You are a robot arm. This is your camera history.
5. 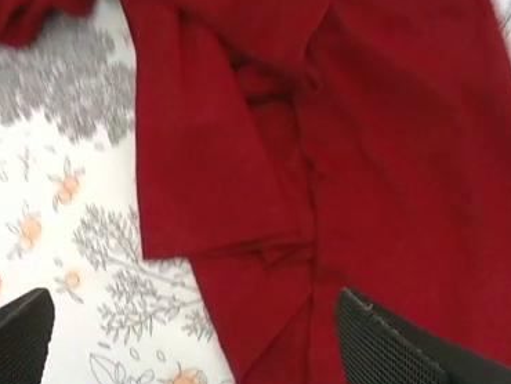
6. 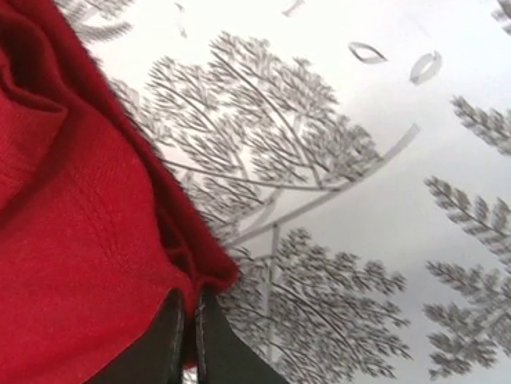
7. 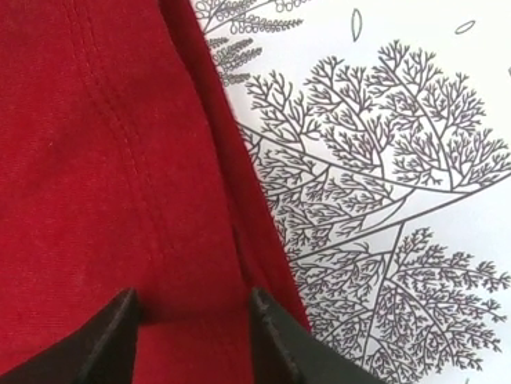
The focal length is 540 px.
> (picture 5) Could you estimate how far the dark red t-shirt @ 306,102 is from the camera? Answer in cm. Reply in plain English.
I'd estimate 29.6 cm.
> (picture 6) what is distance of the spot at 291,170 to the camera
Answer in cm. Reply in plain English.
Looks like 13.3 cm.
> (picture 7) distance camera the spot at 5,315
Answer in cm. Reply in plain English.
It's about 16.8 cm away.
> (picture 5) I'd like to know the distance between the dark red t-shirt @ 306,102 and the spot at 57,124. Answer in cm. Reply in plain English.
Roughly 15.3 cm in a straight line.
